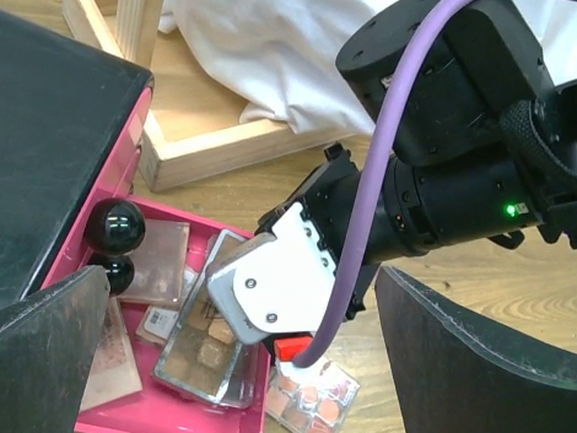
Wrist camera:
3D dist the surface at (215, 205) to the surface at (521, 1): 28.5 centimeters
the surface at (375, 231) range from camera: 26.6 centimeters
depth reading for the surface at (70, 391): 11.9 centimeters
